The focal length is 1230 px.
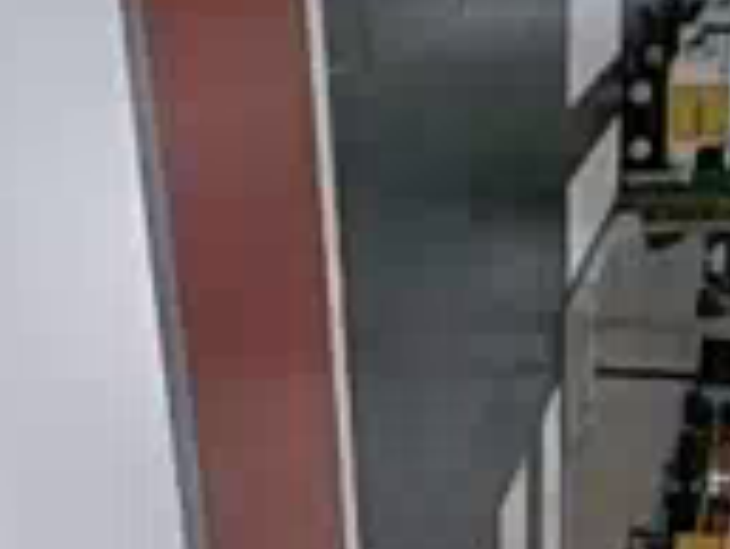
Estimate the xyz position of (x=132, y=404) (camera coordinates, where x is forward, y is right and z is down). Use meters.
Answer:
(0.488, -0.094, 0.052)

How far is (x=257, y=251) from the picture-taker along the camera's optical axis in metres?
2.774

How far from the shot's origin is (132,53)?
7.168 feet

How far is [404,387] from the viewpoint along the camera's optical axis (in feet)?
13.140

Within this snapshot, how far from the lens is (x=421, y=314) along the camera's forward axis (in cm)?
417.3

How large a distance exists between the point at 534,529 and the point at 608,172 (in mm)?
2877

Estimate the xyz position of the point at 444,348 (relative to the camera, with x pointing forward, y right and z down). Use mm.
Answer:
(4475, 264, 268)

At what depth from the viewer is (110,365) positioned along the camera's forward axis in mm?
471

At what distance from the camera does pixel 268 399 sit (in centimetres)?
284.7

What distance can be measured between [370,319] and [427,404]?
75.0 centimetres

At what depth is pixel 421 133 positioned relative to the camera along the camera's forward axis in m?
4.080

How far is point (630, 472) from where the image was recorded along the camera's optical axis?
9.577 m

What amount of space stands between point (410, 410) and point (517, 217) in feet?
5.859

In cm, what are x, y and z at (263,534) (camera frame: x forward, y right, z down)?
(284.0, -23.8, 60.9)

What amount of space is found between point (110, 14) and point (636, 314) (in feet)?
28.223

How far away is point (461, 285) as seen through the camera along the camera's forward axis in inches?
184.42
